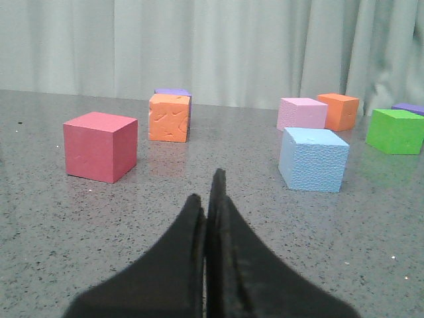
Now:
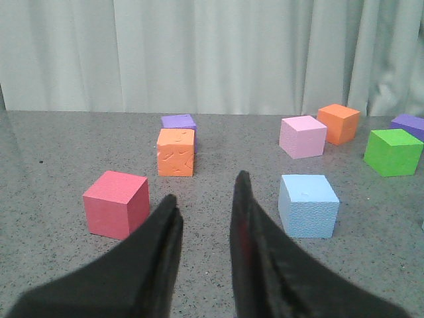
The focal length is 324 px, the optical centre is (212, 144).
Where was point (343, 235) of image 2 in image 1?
[352, 191]
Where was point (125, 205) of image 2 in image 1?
[111, 133]
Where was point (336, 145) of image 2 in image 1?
[336, 131]
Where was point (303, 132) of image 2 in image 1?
[303, 107]
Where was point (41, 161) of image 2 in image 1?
[20, 123]
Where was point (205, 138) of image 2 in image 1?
[199, 118]
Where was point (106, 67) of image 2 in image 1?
[101, 49]
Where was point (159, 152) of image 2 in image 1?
[151, 112]
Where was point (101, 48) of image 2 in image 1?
[97, 27]
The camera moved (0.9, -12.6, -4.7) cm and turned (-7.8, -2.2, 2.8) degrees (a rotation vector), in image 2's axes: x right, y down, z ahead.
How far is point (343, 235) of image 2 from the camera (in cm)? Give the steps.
Same point in image 1: (352, 191)
Lens distortion: small
Corrected for the turn = (352, 191) rotated by (7.8, 2.2, -2.8) degrees = (367, 140)
Parallax in y = 140 − 235 = -95 px
Pixels from centre = 140 − 144 = -4 px
Depth = (focal length × move down − pixels from centre × move ahead) / parallax = (324 × (-12.6) − (-4) × (-4.7)) / (-95) = (-4082.4 − 18.8) / (-95) = -4101.2 / (-95) = 43.2 cm
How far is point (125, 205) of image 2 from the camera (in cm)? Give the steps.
Same point in image 1: (111, 133)
Lens distortion: small
Corrected for the turn = (111, 133) rotated by (7.8, 2.2, -2.8) degrees = (122, 93)
Parallax in y = 93 − 205 = -112 px
Pixels from centre = 93 − 144 = -51 px
Depth = (focal length × move down − pixels from centre × move ahead) / parallax = (324 × (-12.6) − (-51) × (-4.7)) / (-112) = (-4082.4 − 239.7) / (-112) = -4322.1 / (-112) = 38.6 cm
